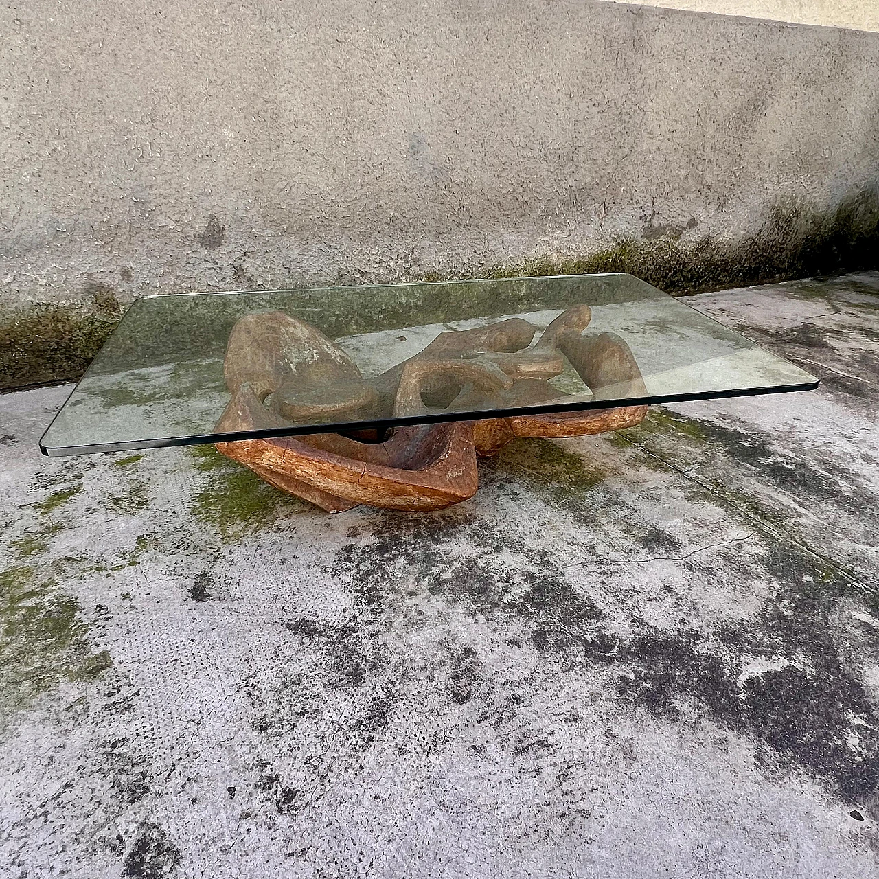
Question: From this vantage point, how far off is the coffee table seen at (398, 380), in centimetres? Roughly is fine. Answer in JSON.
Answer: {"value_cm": 153}

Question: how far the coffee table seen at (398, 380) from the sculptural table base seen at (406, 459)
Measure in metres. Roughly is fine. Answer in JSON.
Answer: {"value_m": 0.18}

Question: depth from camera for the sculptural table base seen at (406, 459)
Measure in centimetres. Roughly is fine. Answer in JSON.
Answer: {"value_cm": 164}

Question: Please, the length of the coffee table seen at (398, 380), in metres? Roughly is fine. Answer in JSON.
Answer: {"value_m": 1.36}

